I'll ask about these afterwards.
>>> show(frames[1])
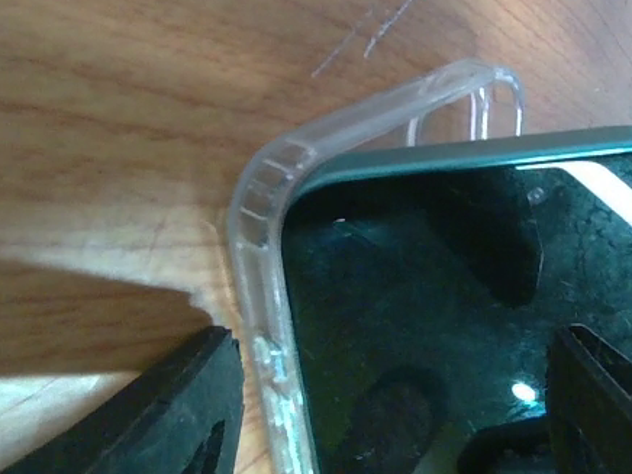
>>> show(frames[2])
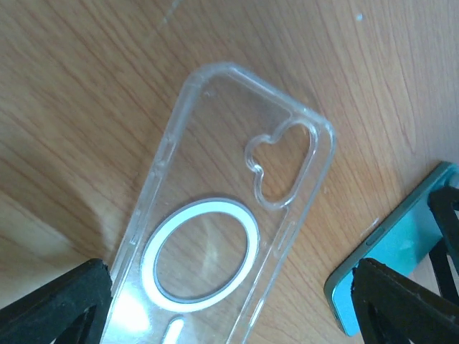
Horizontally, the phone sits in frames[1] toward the right.
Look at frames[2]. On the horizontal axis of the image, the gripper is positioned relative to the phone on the left.
